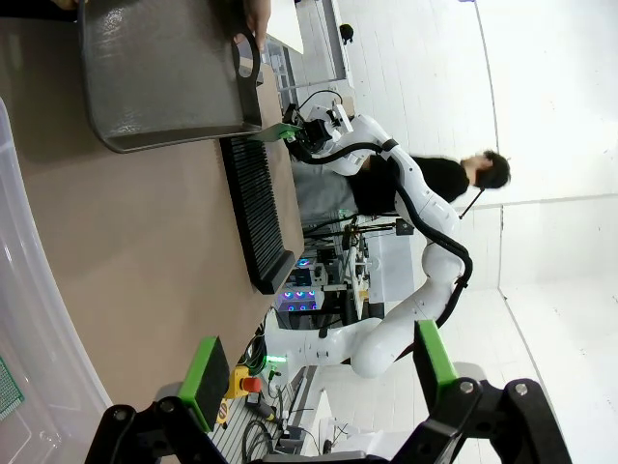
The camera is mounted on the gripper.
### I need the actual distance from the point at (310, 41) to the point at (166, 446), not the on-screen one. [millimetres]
around 4290mm

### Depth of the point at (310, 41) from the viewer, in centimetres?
around 367.6cm

